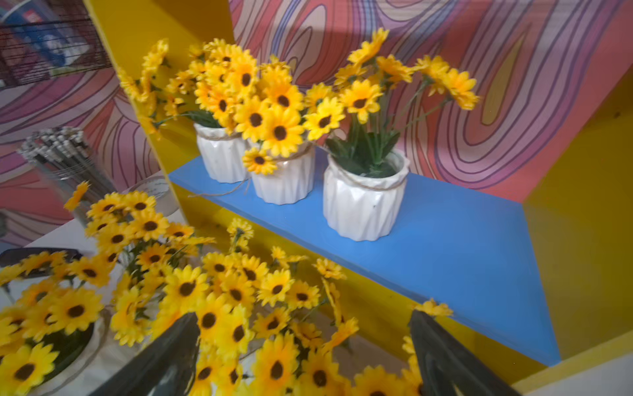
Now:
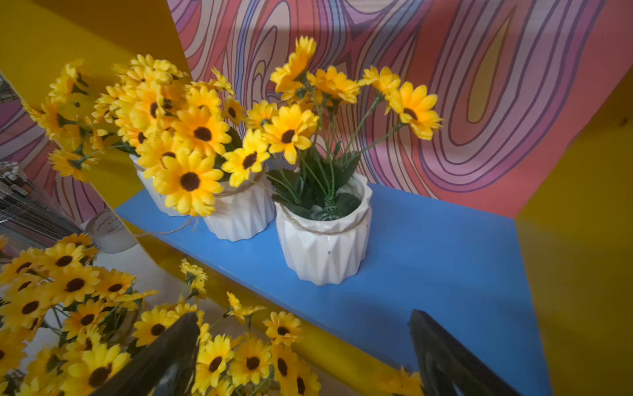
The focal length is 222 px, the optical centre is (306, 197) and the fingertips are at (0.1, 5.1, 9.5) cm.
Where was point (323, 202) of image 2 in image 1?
[368, 167]
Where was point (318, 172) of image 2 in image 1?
[370, 140]
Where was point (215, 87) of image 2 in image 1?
[285, 68]
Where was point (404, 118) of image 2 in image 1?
[453, 92]
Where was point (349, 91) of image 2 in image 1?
[407, 73]
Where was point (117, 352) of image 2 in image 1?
[199, 272]
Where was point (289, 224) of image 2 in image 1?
[341, 182]
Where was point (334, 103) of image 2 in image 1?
[387, 86]
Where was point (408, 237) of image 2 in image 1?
[430, 211]
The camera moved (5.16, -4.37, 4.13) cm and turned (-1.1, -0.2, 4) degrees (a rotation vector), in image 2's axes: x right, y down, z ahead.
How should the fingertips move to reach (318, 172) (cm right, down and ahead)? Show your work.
In image 1: (370, 140)
Lens distortion: small
Corrected for the turn = (370, 140) rotated by (1.1, 0.2, -4) degrees = (367, 131)
Disparity in x = 367 − 318 = 49 px
Pixels from centre = 367 − 306 = 61 px
Depth = (focal length × move right − pixels from centre × move ahead) ÷ disparity = (222 × 5.16 − 61 × 4.13) ÷ 49 = (1145.52 − 251.93) ÷ 49 = 893.59 ÷ 49 = 18.2 cm
Right of the camera = (x − centre x) × depth ÷ focal length = (318 − 306) × 18.2 ÷ 222 = 1.0 cm
Down from the camera = (y − centre y) × depth ÷ focal length = (172 − 197) × 18.2 ÷ 222 = -2.0 cm
From the fingertips = (right, down, depth) − fingertips = (1.0, -2.0, 18.2) − (0.1, 5.1, 9.5) = (0.9, -7.1, 8.7) cm
Would the fingertips close on that exact spot? no
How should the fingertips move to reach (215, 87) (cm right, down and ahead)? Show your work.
In image 1: (285, 68)
Lens distortion: small
Corrected for the turn = (285, 68) rotated by (1.1, 0.2, -4) degrees = (276, 64)
Disparity in x = 276 − 215 = 61 px
Pixels from centre = 276 − 306 = -30 px
Depth = (focal length × move right − pixels from centre × move ahead) ÷ disparity = (222 × 5.16 − (-30) × 4.13) ÷ 61 = (1145.52 − (-123.9)) ÷ 61 = 1269.42 ÷ 61 = 20.8 cm
Right of the camera ≈ -8.5 cm
Down from the camera ≈ -9.7 cm
From the fingertips = (right, down, depth) − fingertips = (-8.5, -9.7, 20.8) − (0.1, 5.1, 9.5) = (-8.6, -14.8, 11.3) cm
Would the fingertips close on that exact spot? no
